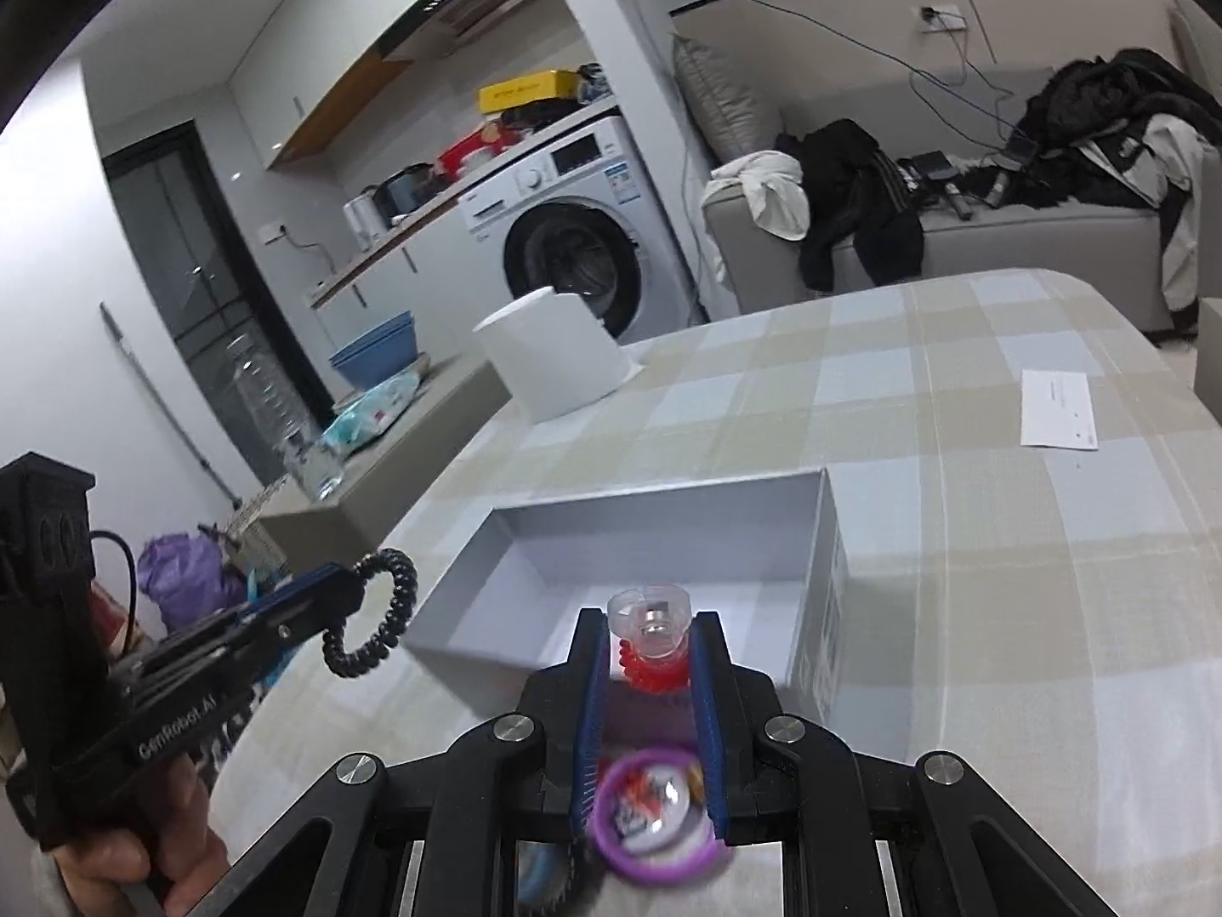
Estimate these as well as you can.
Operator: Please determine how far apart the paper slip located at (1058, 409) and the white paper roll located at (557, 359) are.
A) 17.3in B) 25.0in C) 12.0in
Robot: A)
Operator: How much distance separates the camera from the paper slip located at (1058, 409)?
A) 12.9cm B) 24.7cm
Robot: B)
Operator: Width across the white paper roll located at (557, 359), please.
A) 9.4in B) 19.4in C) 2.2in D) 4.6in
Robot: D)
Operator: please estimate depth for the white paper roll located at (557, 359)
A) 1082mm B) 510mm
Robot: B)
